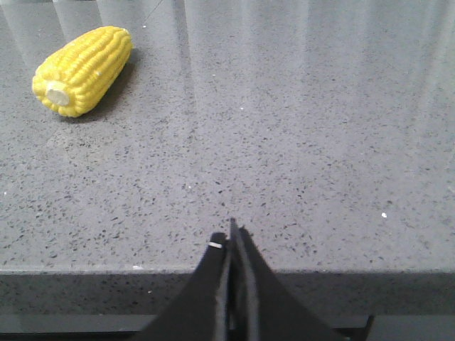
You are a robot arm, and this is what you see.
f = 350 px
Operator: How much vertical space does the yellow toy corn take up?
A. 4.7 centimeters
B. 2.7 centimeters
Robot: A.
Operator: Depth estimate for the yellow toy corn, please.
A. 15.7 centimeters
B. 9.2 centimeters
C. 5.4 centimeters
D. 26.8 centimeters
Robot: D.
